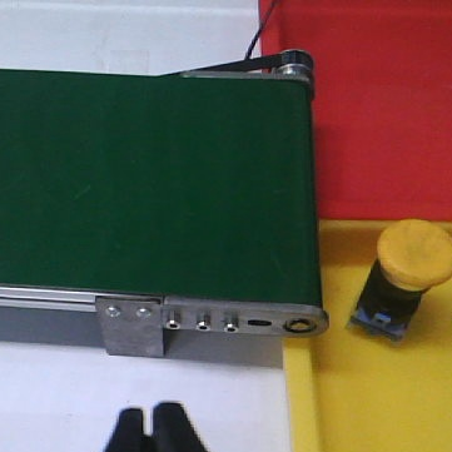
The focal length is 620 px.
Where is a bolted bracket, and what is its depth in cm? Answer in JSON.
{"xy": [132, 331], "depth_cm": 33.2}
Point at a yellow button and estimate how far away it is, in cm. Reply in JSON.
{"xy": [418, 256], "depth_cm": 30.2}
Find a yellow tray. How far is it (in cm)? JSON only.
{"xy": [421, 435], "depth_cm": 33.6}
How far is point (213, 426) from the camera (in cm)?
34.5
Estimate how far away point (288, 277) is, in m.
0.31
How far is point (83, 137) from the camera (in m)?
0.35
